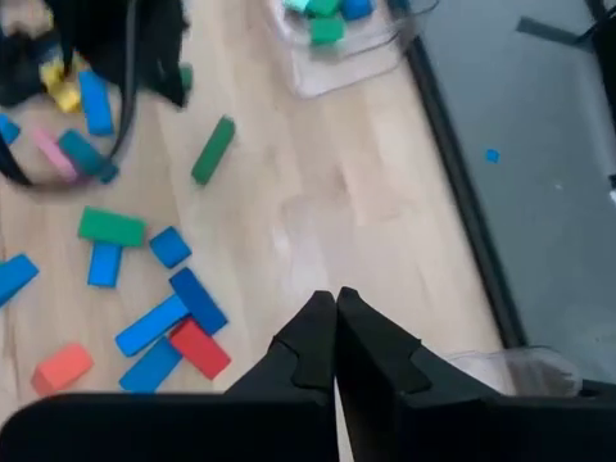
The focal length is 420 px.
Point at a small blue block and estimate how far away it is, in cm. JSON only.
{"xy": [164, 315], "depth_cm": 41.6}
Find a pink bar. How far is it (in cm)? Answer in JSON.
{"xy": [42, 139], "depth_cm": 44.2}
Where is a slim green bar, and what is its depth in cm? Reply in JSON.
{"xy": [105, 226], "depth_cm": 41.7}
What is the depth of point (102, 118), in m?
0.457
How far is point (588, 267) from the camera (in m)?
1.318
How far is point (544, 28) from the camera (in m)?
1.493
